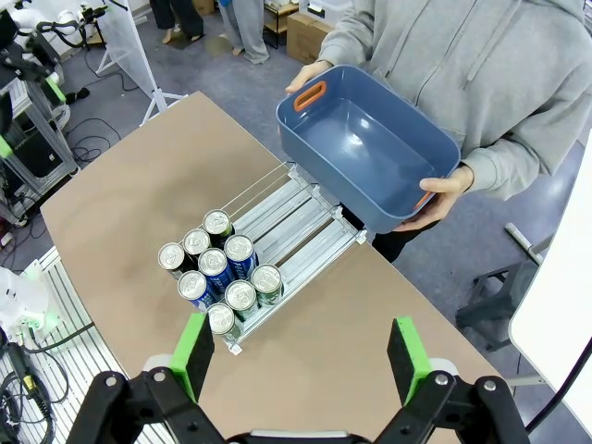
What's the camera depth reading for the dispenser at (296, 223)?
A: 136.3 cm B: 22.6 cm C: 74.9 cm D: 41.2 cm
C
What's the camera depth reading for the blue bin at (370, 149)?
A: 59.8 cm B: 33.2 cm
A
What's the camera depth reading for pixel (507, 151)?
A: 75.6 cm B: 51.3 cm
B
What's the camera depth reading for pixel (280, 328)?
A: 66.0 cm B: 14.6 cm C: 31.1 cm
A
